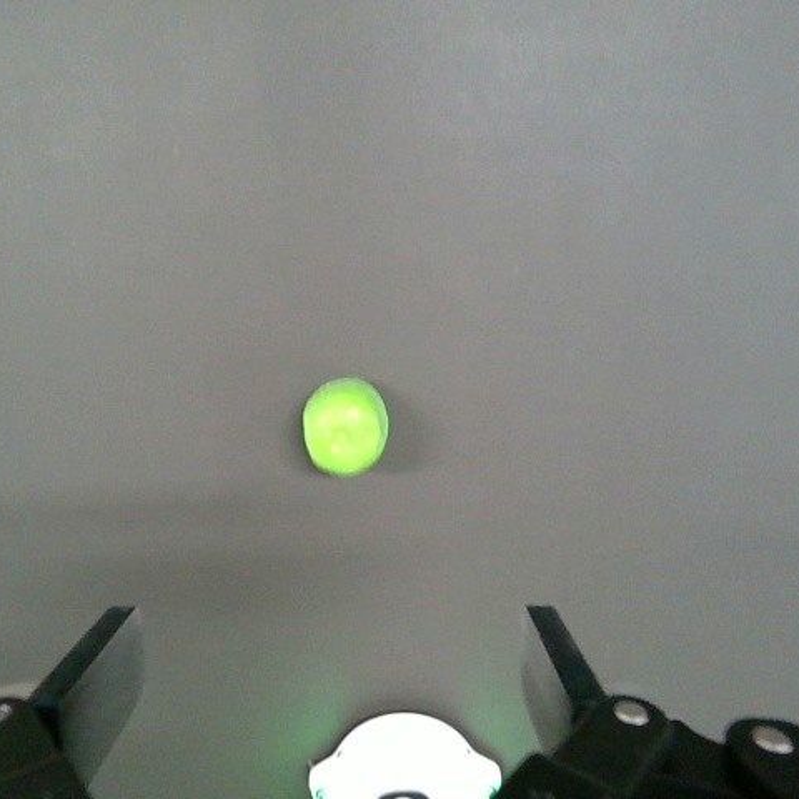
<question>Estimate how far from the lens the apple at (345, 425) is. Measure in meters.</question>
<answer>0.504 meters.</answer>
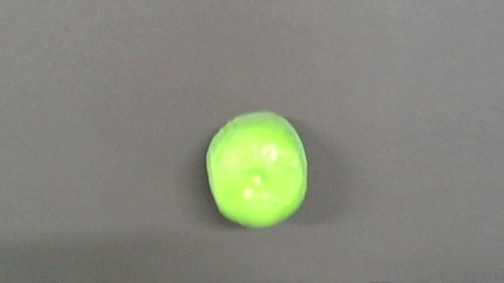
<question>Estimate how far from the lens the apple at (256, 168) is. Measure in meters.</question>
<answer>0.326 meters.</answer>
